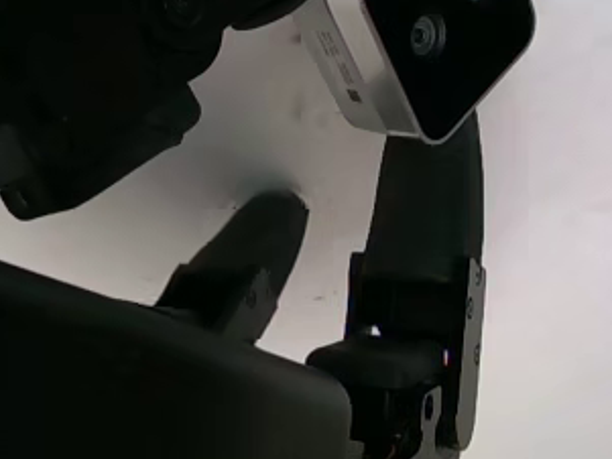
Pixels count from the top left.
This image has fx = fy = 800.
depth of pixel (574, 319)
30.3 cm
Checking: how far is pixel (501, 137) from pixel (574, 319)?
9.9 cm
What is the direct line distance between pixel (293, 90) and pixel (592, 183)?
10.2 cm
Need depth of pixel (293, 90) from the camera.
22.2 cm
Depth reading at pixel (501, 137)?
23.8 cm
what is distance between pixel (545, 61) and pixel (249, 149)
8.7 cm
is pixel (592, 183) behind pixel (545, 61) depth-wise
yes
